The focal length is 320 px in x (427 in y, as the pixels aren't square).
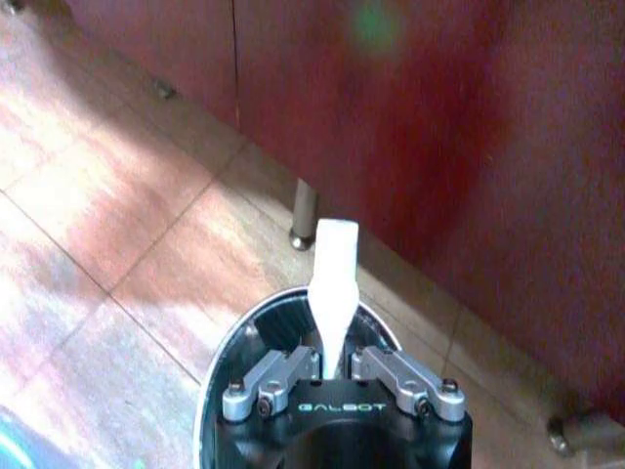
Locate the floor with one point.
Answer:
(127, 243)

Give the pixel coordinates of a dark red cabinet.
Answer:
[439, 126]

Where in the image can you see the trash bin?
[223, 361]

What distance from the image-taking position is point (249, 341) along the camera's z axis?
0.331 meters

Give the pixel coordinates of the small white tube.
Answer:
(334,282)
